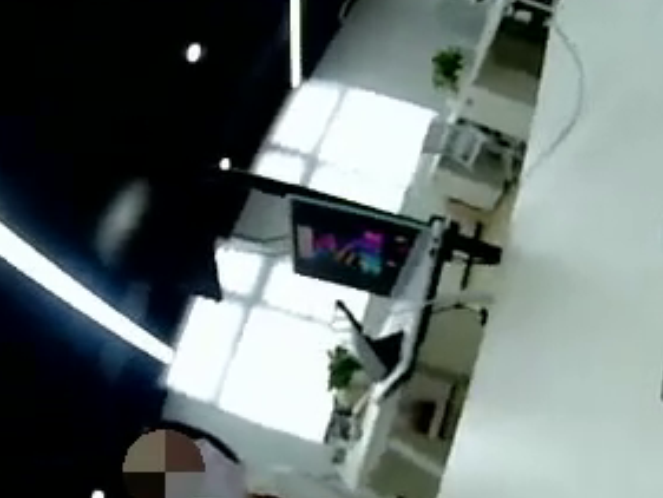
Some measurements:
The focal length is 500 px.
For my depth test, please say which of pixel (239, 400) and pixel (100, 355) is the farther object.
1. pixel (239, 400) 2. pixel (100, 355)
1
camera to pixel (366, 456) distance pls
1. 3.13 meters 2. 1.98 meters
2
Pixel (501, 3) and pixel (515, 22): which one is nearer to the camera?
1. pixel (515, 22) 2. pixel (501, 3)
2
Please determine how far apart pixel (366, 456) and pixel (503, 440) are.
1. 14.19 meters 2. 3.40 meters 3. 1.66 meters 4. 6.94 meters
3
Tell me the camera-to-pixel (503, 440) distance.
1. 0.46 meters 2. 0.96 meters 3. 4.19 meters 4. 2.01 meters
1
